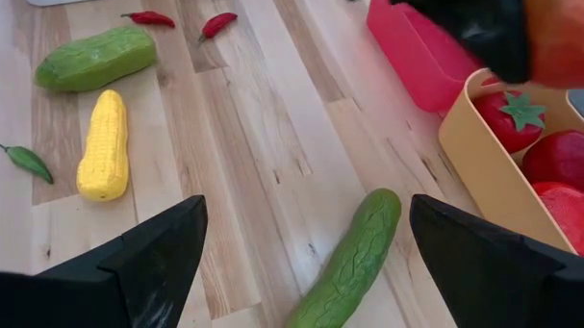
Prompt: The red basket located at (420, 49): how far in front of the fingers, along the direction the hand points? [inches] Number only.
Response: 10.0

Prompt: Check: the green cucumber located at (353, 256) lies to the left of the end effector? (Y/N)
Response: N

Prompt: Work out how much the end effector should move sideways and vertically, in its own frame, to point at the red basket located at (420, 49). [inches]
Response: 5.4 right / 1.9 up

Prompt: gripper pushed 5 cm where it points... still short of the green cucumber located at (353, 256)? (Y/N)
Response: Y

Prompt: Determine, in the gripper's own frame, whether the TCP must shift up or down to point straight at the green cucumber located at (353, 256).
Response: down

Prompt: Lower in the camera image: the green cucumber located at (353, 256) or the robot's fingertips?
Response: the green cucumber located at (353, 256)

